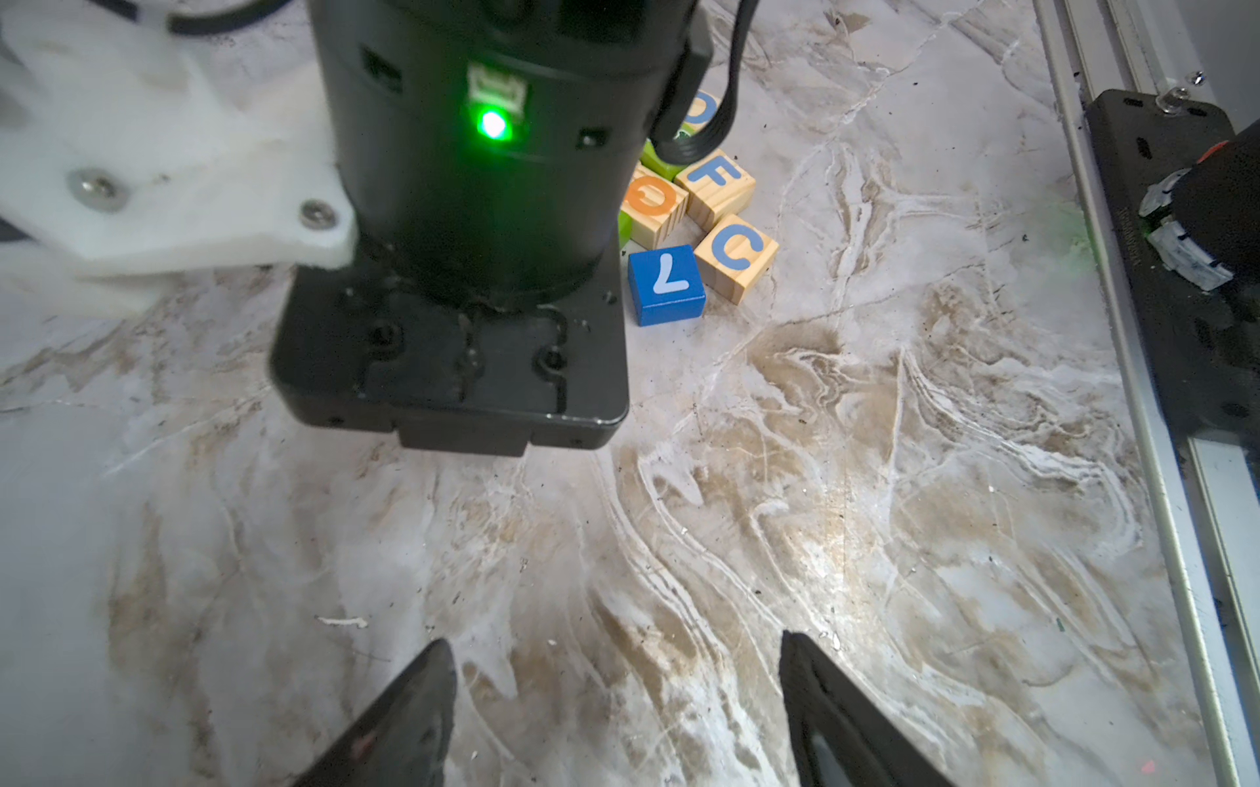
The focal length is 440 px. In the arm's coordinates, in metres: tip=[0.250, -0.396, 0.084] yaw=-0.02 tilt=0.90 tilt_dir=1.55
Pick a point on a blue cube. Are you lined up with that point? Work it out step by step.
Blue cube: at (667, 288)
Spot straight below the gripper: (621, 645)
Offset right in the picture ≈ 0.019 m
Offset up in the picture ≈ 0.133 m
Picture right, in the arm's axes = (cos(yaw), sin(yaw)) = (cos(-0.02), sin(-0.02)) = (1.000, -0.020)
Picture up, in the arm's axes = (-sin(yaw), cos(yaw)) = (0.020, 1.000)
Move = offset right × picture right + offset up × picture up = 0.019 × (1.000, -0.020) + 0.133 × (0.020, 1.000) = (0.022, 0.133) m
Goal = tip + move = (0.250, -0.396) + (0.022, 0.133) = (0.272, -0.263) m
Distance to move = √(0.022² + 0.133²) = 0.135 m
Lined up (within 0.02 m)? 0.135 ≥ 0.02, so no
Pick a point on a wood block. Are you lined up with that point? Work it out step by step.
Wood block: at (653, 206)
Spot straight below the gripper: (621, 645)
Offset right in the picture ≈ 0.015 m
Offset up in the picture ≈ 0.177 m
Picture right, in the arm's axes = (cos(yaw), sin(yaw)) = (cos(-0.02), sin(-0.02)) = (1.000, -0.020)
Picture up, in the arm's axes = (-sin(yaw), cos(yaw)) = (0.020, 1.000)
Move = offset right × picture right + offset up × picture up = 0.015 × (1.000, -0.020) + 0.177 × (0.020, 1.000) = (0.019, 0.177) m
Goal = tip + move = (0.250, -0.396) + (0.019, 0.177) = (0.269, -0.219) m
Distance to move = √(0.019² + 0.177²) = 0.178 m
Lined up (within 0.02 m)? 0.178 ≥ 0.02, so no
